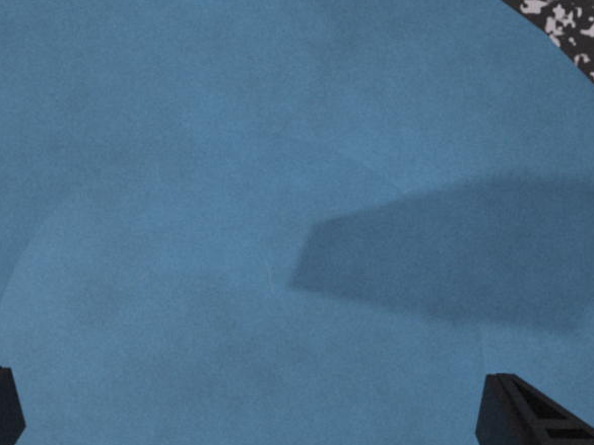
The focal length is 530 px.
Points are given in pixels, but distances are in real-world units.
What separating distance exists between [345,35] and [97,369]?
0.411ft

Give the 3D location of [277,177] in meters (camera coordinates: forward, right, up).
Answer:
(0.161, -0.006, 0.014)

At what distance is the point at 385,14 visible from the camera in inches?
5.82

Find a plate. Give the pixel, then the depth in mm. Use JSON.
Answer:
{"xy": [280, 214], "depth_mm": 162}

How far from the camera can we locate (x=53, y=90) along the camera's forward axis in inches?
5.91

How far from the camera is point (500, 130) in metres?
0.15

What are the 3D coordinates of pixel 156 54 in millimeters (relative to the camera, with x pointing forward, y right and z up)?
(151, -40, 49)

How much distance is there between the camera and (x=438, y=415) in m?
0.17

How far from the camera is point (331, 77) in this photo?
0.506 ft

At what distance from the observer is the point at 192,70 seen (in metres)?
0.15

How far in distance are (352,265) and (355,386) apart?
3.8cm

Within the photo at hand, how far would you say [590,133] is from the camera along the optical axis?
14.9 centimetres

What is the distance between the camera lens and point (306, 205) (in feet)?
0.53

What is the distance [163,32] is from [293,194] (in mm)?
60

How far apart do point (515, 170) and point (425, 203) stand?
0.03 metres
